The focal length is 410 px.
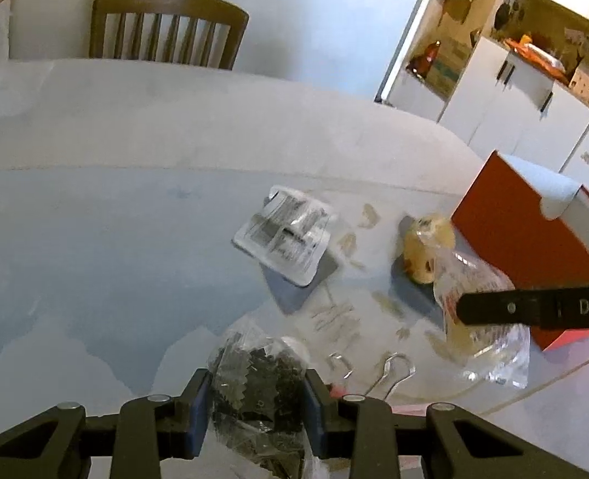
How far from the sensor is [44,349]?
0.677 ft

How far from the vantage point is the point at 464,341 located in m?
0.220

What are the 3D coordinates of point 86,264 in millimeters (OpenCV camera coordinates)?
(-146, 16, 265)

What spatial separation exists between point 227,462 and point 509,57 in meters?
2.751

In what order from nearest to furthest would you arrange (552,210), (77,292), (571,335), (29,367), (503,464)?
1. (503,464)
2. (29,367)
3. (77,292)
4. (571,335)
5. (552,210)

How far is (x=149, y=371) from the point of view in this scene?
0.734 ft

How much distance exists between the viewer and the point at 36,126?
368 millimetres

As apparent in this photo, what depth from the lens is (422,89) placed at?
2.926 m

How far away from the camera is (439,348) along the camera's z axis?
322 millimetres

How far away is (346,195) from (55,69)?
1.447 feet

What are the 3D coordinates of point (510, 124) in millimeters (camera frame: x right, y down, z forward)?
(1340, -730, 2224)

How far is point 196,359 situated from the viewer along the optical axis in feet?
0.792

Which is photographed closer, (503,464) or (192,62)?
(503,464)

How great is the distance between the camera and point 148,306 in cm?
25.9

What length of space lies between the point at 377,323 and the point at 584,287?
0.189 metres

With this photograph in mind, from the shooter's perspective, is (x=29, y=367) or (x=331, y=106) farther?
(x=331, y=106)

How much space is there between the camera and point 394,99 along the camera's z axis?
3205 mm

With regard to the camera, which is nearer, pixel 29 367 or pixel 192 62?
pixel 29 367

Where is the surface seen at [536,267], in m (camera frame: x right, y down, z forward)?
(0.262, 0.023, 0.388)

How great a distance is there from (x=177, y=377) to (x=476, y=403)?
0.232m

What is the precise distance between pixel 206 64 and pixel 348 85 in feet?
1.804

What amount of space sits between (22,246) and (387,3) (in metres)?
1.422

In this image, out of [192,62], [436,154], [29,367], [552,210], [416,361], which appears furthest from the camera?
[192,62]
